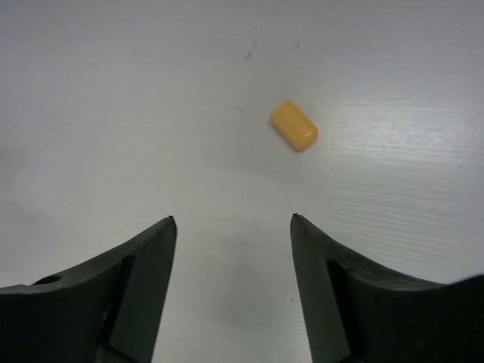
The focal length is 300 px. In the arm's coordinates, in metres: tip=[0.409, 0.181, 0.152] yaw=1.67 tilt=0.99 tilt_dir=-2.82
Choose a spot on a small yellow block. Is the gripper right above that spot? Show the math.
Small yellow block: pixel (288, 119)
Where the gripper would land: (281, 215)
Offset right in the picture ≈ 0.012 m
Offset up in the picture ≈ 0.079 m
Picture right, in the arm's axes = (cos(yaw), sin(yaw)) = (cos(1.67), sin(1.67)) = (-0.099, 0.995)
Picture up, in the arm's axes = (-sin(yaw), cos(yaw)) = (-0.995, -0.099)
Move = offset right · picture right + offset up · picture up = 0.012 · (-0.099, 0.995) + 0.079 · (-0.995, -0.099) = (-0.080, 0.004) m
Goal = tip + move = (0.409, 0.181) + (-0.080, 0.004) = (0.329, 0.185) m
Distance to move = √((-0.080)² + 0.004²) = 0.080 m
Lined up (within 0.02 m)? 0.080 ≥ 0.02, so no
